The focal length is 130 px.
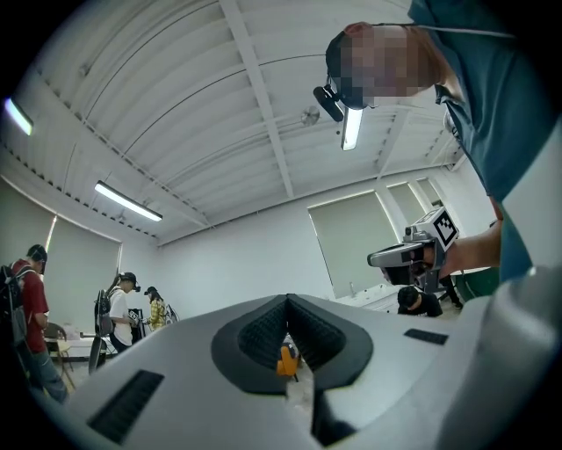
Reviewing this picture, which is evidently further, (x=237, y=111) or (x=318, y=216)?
(x=318, y=216)

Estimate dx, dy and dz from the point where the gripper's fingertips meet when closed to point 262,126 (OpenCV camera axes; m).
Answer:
(-0.245, -1.185, 1.158)

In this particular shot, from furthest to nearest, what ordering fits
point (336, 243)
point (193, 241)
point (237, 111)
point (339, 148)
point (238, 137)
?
point (193, 241) → point (336, 243) → point (339, 148) → point (238, 137) → point (237, 111)

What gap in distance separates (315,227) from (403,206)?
195.5 centimetres

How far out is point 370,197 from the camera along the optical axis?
7.777 feet

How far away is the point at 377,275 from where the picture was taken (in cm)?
188.8

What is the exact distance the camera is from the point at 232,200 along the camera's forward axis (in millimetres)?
2351

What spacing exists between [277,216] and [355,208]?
4.957 ft

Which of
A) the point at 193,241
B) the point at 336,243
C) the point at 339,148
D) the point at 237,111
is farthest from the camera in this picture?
the point at 193,241

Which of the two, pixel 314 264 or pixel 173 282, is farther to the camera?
pixel 173 282

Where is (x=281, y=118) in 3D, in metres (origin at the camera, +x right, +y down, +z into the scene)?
(-0.018, -1.040, 1.059)

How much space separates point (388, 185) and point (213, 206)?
355.5cm

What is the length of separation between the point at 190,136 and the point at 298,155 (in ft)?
4.58

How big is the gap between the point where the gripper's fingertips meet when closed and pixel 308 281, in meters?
2.04

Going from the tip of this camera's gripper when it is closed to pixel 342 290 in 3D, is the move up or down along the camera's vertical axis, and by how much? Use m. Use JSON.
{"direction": "down", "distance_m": 0.972}

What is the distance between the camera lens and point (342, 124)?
1370 mm

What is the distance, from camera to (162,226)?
8.006ft

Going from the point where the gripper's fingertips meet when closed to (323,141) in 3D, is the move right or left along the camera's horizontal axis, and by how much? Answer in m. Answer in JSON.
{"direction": "right", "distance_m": 0.543}

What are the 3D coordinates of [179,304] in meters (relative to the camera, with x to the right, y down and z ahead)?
(-2.259, 1.695, 2.205)

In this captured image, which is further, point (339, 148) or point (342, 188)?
point (342, 188)

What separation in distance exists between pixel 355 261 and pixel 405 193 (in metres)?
1.96

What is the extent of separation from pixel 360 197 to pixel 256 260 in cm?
233.3

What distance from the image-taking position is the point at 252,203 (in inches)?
97.35

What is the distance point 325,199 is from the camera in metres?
2.41

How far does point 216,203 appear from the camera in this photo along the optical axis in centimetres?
230.6

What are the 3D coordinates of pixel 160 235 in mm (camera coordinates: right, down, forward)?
(-3243, 240, 2751)

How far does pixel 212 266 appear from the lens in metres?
2.37
